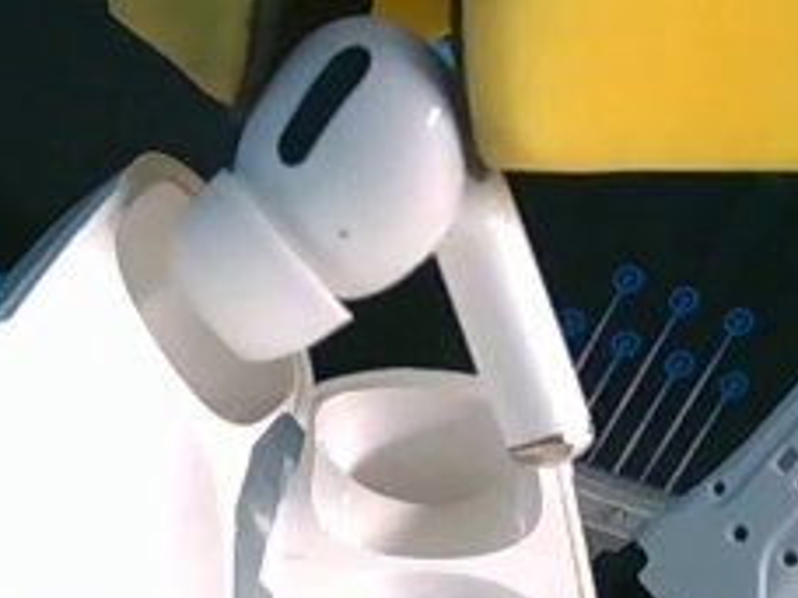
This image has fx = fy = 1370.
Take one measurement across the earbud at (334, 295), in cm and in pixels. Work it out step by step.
True size ~ 2.1 cm
Opposite edges: (231, 346), (517, 207)
Size in pixels = sqrt((517 - 231)**2 + (346 - 207)**2) = 318 px
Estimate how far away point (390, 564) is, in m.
0.082
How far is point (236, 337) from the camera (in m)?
0.083
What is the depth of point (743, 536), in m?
0.458
